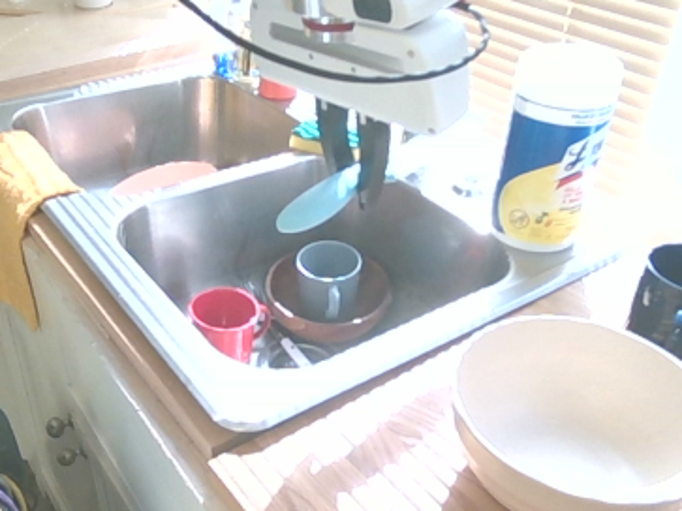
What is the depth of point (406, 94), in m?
0.515
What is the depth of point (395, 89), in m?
0.520
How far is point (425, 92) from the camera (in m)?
0.496
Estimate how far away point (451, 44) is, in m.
0.488
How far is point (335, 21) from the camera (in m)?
0.520
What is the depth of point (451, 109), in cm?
50.8
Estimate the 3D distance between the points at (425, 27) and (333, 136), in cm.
14.7
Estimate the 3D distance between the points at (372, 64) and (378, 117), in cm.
4.9
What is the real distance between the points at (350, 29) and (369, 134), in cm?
8.6
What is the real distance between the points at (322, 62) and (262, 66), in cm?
7.7
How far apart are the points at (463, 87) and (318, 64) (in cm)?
11.8
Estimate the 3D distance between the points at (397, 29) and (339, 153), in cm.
15.0
